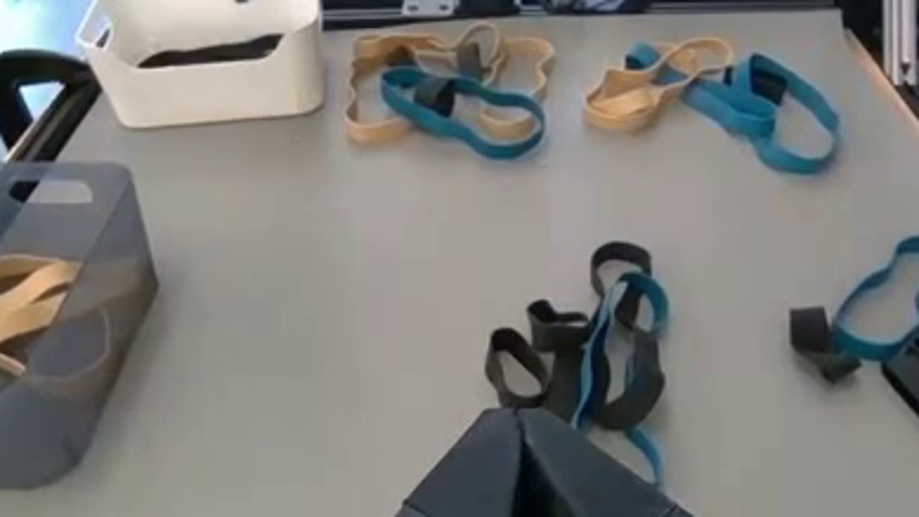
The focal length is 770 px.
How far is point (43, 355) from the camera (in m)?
0.375
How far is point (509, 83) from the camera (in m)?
0.672
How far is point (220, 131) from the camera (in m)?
0.646
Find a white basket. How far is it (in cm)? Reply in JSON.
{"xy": [157, 12], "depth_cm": 71.8}
